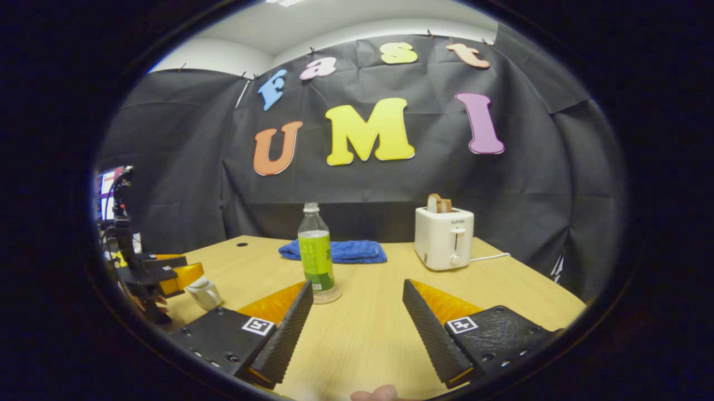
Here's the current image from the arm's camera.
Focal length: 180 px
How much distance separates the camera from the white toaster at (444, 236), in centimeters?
40.3 centimeters.
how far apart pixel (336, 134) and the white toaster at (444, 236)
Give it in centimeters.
They're about 63.3 centimeters apart.
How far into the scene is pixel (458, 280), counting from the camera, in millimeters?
About 356 millimeters.
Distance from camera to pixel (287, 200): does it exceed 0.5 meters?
Yes.
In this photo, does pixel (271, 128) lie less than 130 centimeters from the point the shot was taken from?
Yes.
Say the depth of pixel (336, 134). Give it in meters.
Estimated at 0.729 meters.
